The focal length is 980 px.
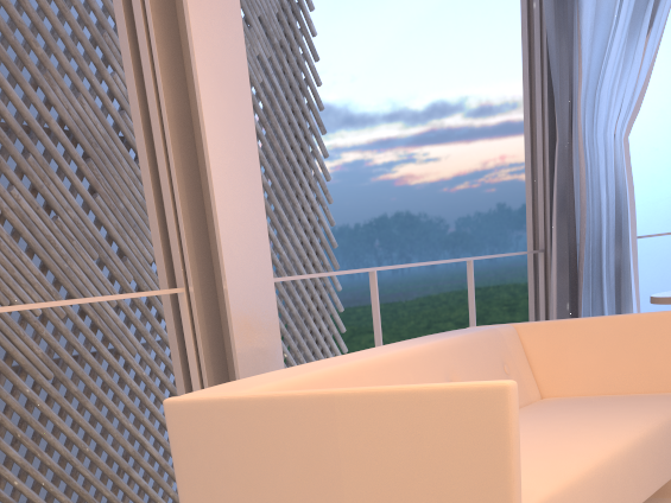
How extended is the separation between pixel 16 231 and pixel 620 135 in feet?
6.72

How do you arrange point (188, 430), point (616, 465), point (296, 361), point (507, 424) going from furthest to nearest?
point (296, 361) → point (616, 465) → point (188, 430) → point (507, 424)

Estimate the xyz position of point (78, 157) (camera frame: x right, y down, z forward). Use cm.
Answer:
(-95, -31, 411)

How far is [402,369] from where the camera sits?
166cm

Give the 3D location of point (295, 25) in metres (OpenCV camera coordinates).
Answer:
(-0.20, -1.03, 5.88)

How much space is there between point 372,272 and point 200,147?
690 mm

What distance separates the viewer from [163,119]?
197cm

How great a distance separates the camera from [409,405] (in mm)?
1153

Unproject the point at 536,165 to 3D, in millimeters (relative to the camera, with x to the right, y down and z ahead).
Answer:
(648, -249, 3592)

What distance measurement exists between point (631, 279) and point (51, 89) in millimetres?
2139

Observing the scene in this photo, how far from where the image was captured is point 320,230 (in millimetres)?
5894

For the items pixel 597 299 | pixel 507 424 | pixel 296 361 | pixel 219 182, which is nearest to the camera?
pixel 507 424

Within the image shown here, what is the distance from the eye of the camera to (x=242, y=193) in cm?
199

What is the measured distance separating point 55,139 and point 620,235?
6.79ft

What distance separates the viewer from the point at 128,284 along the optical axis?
14.0 ft

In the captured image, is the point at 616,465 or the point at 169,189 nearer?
the point at 616,465

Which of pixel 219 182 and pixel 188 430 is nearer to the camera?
pixel 188 430

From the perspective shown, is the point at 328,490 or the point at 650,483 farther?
the point at 650,483

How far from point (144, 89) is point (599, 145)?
1884 millimetres

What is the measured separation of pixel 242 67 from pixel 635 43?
175 cm

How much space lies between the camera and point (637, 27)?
11.2ft

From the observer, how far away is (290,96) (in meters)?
5.75

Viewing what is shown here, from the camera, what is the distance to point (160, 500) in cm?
419
